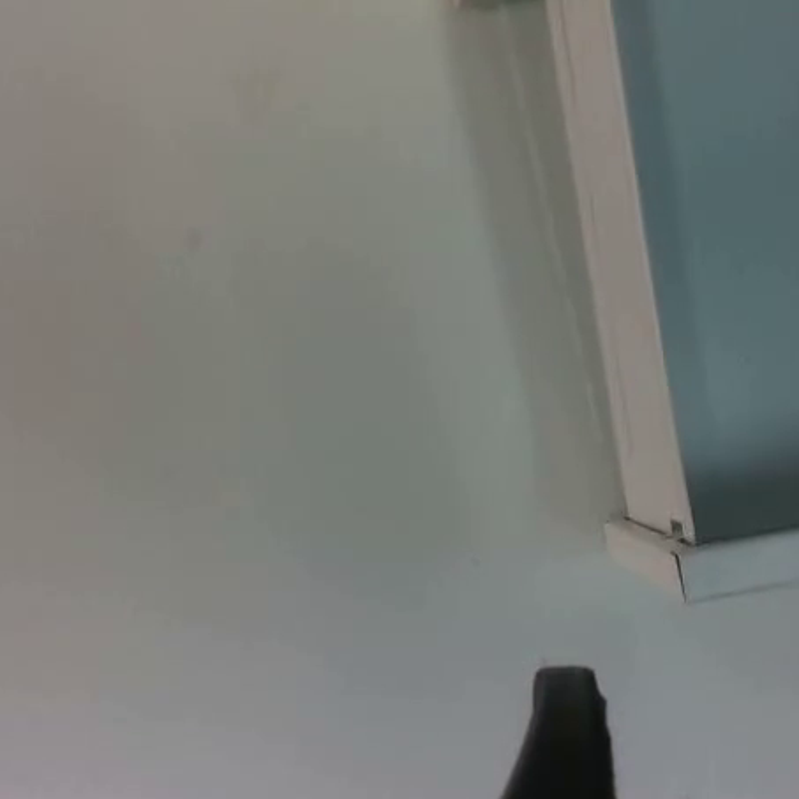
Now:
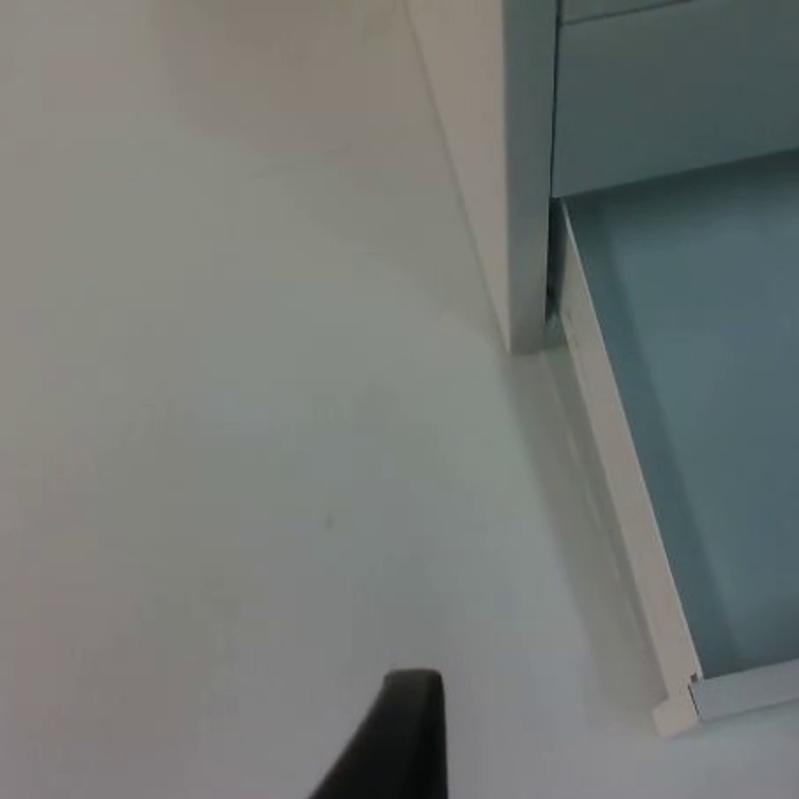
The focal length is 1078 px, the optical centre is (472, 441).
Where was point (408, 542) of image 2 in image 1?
[311, 292]
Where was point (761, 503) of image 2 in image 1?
[776, 278]
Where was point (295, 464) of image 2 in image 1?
[156, 167]
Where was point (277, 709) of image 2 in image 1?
[135, 504]
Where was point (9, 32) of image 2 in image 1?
out of view
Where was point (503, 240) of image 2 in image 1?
out of view
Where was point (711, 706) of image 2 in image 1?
[700, 583]
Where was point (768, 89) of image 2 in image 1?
out of view
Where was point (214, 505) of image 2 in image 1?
[42, 218]
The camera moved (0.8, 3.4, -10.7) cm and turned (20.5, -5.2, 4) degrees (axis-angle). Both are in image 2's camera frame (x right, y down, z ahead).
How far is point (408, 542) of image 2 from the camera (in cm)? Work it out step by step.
In image 1: (311, 292)
Lens distortion: small
Without the rotation = (311, 292) rotated by (-20.5, 5.2, -4) degrees = (413, 690)
Parallax in y = 690 - 542 = 148 px
Pixels from centre = 690 - 441 = 249 px
Depth = (focal length * move down - pixels from centre * move ahead) / parallax = (1078 * 3.4 - 249 * (-10.7)) / 148 = (3665.2 - (-2664.3)) / 148 = 6329.5 / 148 = 42.8 cm
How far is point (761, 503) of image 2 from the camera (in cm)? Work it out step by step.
In image 1: (776, 278)
Lens distortion: small
Without the rotation = (776, 278) rotated by (-20.5, 5.2, -4) degrees = (889, 644)
Parallax in y = 644 - 503 = 141 px
Pixels from centre = 644 - 441 = 203 px
Depth = (focal length * move down - pixels from centre * move ahead) / parallax = (1078 * 3.4 - 203 * (-10.7)) / 141 = (3665.2 - (-2172.1)) / 141 = 5837.3 / 141 = 41.4 cm
